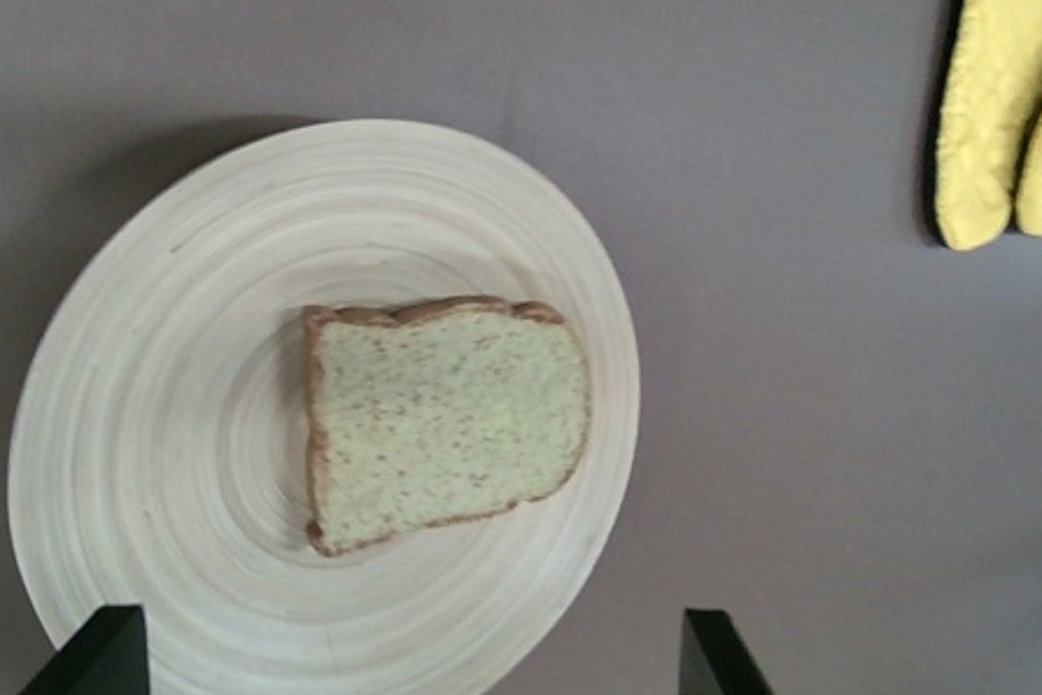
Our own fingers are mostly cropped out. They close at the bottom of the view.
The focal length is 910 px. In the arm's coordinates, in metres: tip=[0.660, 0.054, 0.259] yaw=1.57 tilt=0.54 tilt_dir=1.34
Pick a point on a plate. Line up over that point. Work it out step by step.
Plate: pixel (162, 427)
Where the gripper would land: (145, 374)
Error right in the image ≈ 0.006 m
Error up in the image ≈ -0.026 m
Image right, in the arm's axes = (cos(yaw), sin(yaw)) = (cos(1.57), sin(1.57)) = (0.001, 1.000)
Image up, in the arm's axes = (-sin(yaw), cos(yaw)) = (-1.000, 0.001)
Move = error right × image right + error up × image up = 0.006 × (0.001, 1.000) + (-0.026) × (-1.000, 0.001) = (0.026, 0.006) m
Target = tip + move = (0.660, 0.054) + (0.026, 0.006) = (0.686, 0.060) m
Length of the move = √(0.026² + 0.006²) = 0.027 m
Lined up to begin with (within 0.02 m)? 0.027 ≥ 0.02, so no
